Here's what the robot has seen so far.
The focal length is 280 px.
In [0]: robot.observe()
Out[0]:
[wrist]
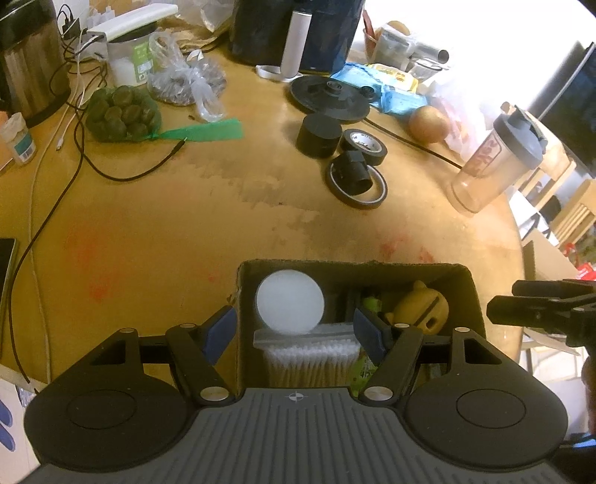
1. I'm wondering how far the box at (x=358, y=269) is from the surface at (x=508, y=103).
Measured in 3D, the distance from the surface at (x=508, y=103) to the box at (x=358, y=269) is 22.9 in.
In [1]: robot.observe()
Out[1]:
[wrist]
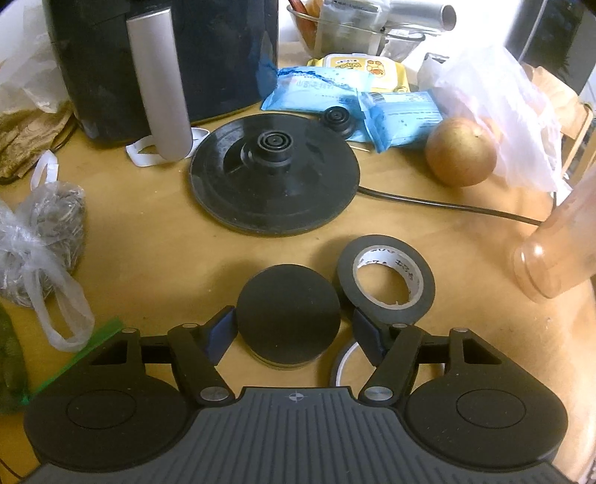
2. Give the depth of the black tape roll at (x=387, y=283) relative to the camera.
The black tape roll at (x=387, y=283) is at a depth of 7.3 in.
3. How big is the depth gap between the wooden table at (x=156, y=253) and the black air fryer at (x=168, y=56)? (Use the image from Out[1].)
Relative to the black air fryer at (x=168, y=56), the wooden table at (x=156, y=253) is further back by 1.9 in.
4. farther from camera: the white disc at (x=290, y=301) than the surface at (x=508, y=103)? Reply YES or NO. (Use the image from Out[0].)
NO.
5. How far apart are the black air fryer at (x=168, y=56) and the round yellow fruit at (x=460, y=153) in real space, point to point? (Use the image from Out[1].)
The segment joining the black air fryer at (x=168, y=56) and the round yellow fruit at (x=460, y=153) has a length of 9.5 in.
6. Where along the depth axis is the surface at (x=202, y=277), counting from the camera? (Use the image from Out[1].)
The depth of the surface at (x=202, y=277) is 7.0 in.
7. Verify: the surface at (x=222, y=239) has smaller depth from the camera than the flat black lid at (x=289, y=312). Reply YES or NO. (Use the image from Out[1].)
NO.
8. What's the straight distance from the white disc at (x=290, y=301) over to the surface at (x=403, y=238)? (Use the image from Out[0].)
The white disc at (x=290, y=301) and the surface at (x=403, y=238) are 7.6 in apart.
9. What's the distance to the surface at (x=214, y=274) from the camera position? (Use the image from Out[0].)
The photo places the surface at (x=214, y=274) at a depth of 10.0 in.
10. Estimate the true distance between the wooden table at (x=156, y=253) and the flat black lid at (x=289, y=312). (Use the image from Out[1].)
The actual distance between the wooden table at (x=156, y=253) and the flat black lid at (x=289, y=312) is close to 4.5 in.
